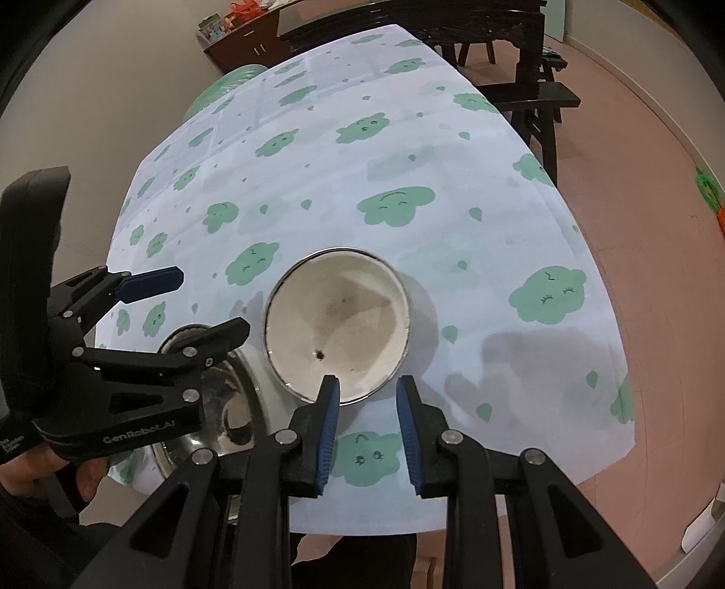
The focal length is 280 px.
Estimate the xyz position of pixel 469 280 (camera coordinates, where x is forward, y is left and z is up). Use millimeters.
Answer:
(204, -80, 24)

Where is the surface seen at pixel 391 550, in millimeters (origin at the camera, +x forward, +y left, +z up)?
(359, -47, -425)

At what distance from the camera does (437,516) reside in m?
0.16

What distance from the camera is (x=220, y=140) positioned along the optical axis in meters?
0.38

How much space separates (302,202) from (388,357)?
18.4 cm

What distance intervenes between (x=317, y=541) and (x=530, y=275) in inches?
49.67

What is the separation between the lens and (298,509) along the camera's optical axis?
19.2 cm

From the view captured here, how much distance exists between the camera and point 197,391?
98mm

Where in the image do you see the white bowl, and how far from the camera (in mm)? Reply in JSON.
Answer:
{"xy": [337, 326], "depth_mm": 227}

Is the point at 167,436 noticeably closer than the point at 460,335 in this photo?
Yes

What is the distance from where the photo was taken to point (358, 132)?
0.908ft

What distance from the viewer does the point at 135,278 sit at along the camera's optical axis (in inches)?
5.63

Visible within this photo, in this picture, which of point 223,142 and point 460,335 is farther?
point 223,142

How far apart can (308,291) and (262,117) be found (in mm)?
358

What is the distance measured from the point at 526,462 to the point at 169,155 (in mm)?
754

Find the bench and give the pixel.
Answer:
(532, 96)

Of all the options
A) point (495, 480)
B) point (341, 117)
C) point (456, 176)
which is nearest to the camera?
point (495, 480)

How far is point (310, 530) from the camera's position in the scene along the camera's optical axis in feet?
0.59

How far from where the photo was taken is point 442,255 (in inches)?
8.46
